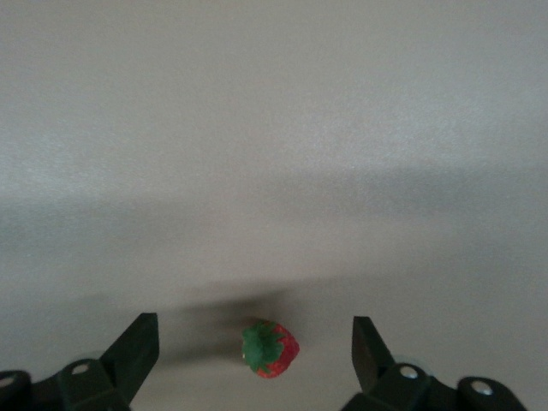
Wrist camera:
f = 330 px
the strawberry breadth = 1.1 inches
